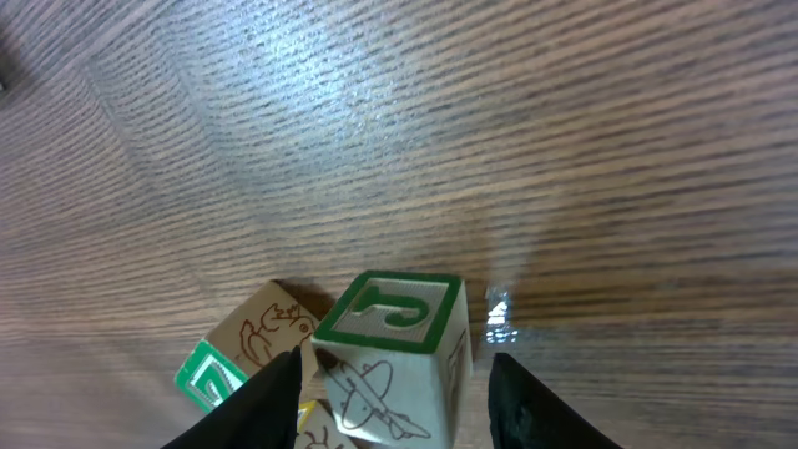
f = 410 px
<question>What tool-frame translation puts the tip on the cream cube seen at <392, 337>?</question>
<answer>Left by 0.0 centimeters / up by 1.4 centimeters / back by 0.4 centimeters.</answer>
